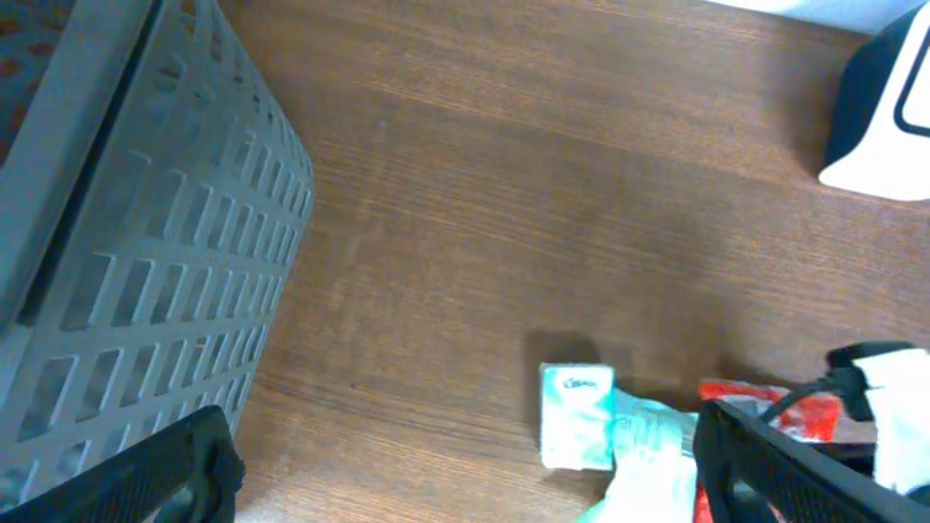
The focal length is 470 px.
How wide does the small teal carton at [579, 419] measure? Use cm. 5 cm
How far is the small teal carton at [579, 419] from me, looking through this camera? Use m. 0.34 m
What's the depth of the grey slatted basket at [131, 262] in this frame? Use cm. 18 cm
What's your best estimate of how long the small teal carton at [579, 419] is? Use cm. 8 cm
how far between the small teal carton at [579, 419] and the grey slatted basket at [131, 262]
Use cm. 29 cm
